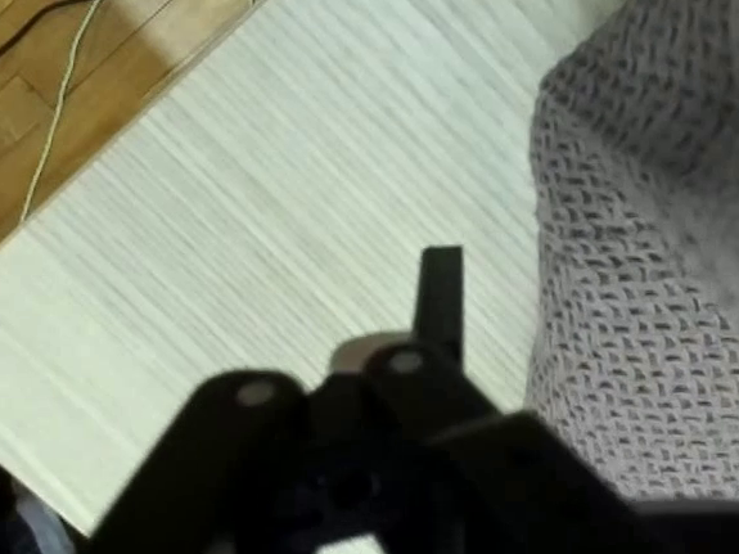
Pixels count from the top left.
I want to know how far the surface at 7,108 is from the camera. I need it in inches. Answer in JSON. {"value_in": 48.0}
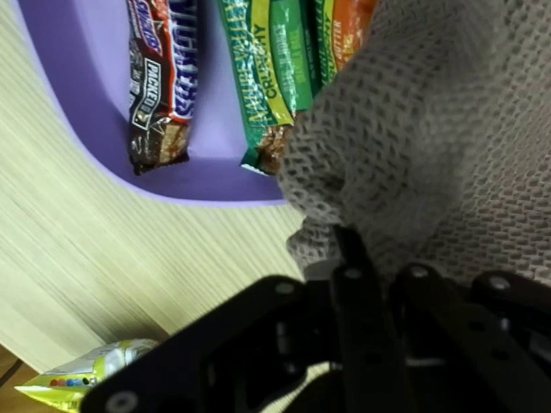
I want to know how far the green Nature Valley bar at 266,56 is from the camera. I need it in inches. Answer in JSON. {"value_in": 8.9}
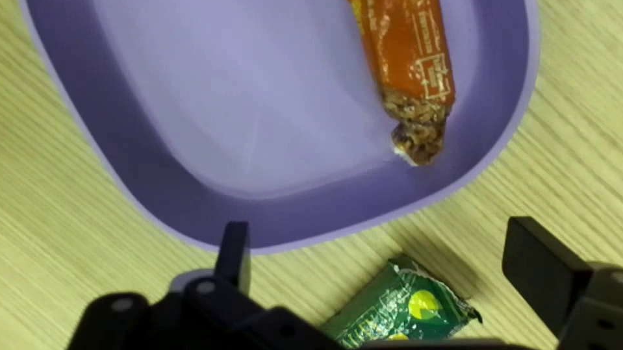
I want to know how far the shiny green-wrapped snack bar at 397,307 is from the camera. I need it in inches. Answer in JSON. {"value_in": 8.6}
